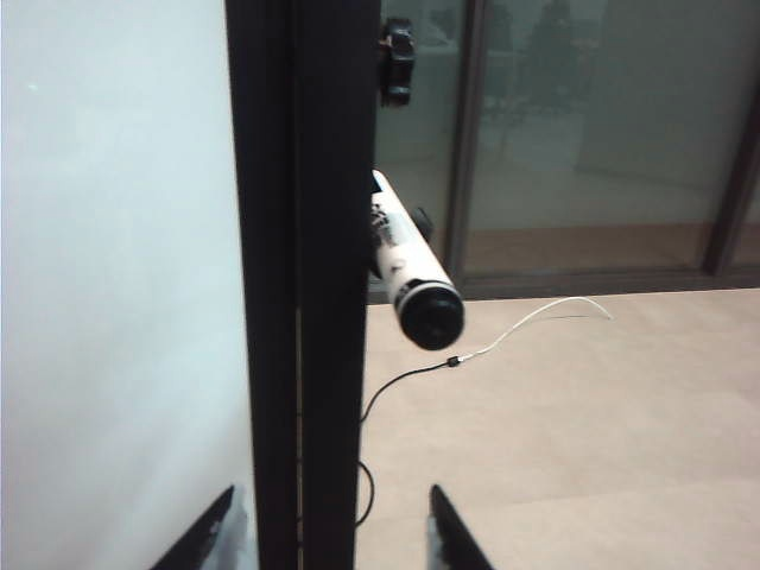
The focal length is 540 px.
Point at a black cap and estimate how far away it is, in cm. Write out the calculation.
Location: (431, 315)
Endpoints: (400, 318), (463, 318)
Apparent size = 463 − 400 = 63 px
Physical size ≈ 1.4 cm
Depth = focal length × physical size / apparent size = 540 × 1.4 / 63 = 12.0 cm
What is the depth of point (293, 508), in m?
0.200
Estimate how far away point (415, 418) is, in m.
1.422
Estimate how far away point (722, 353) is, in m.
1.744
